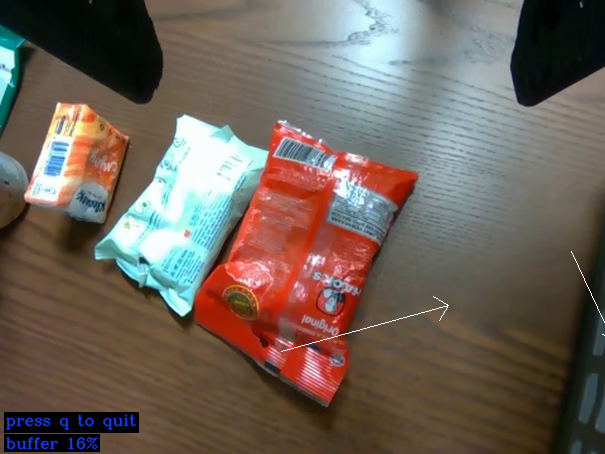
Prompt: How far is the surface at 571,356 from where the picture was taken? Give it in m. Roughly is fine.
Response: 0.26 m.

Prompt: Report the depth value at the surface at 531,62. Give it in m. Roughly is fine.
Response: 0.08 m.

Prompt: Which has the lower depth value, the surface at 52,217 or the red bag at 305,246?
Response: The red bag at 305,246.

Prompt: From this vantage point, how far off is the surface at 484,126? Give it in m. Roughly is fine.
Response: 0.30 m.

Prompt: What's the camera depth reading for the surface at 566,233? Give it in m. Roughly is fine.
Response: 0.27 m.

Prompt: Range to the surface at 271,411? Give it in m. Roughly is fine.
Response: 0.28 m.

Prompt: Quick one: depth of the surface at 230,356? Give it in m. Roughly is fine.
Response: 0.29 m.

